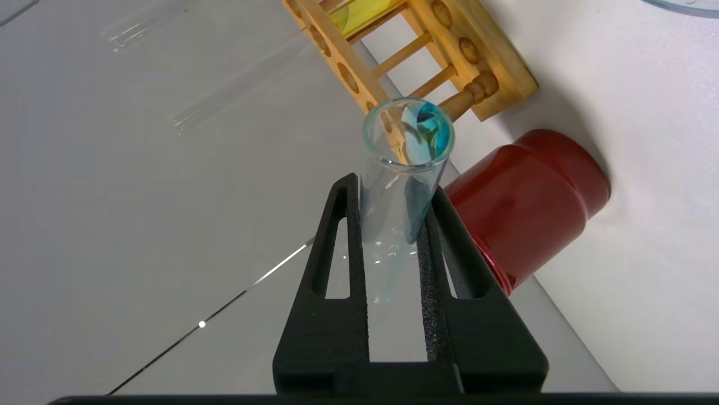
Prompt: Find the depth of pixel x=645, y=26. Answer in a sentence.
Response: The distance between the lens and pixel x=645, y=26 is 14.4 cm.

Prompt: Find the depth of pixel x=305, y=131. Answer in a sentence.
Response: The distance between the lens and pixel x=305, y=131 is 42.3 cm.

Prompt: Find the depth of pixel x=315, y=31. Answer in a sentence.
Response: The distance between the lens and pixel x=315, y=31 is 22.1 cm.

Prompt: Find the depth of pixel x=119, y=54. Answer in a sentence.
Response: The distance between the lens and pixel x=119, y=54 is 39.8 cm.

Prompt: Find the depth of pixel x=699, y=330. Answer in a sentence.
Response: The distance between the lens and pixel x=699, y=330 is 24.4 cm.

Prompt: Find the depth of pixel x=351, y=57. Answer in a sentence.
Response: The distance between the lens and pixel x=351, y=57 is 20.8 cm.

